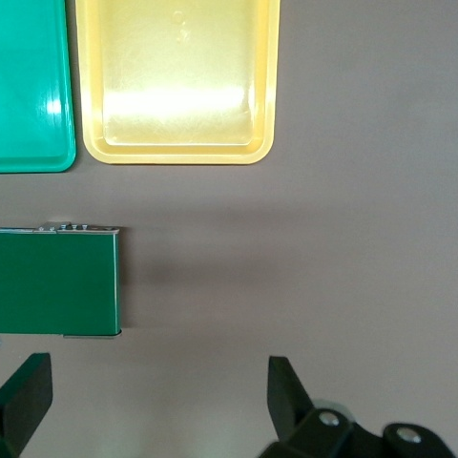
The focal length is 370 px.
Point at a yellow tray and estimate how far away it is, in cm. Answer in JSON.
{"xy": [179, 72], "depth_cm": 51.8}
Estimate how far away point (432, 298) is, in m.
0.592
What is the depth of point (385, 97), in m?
0.526
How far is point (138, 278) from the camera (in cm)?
58.4
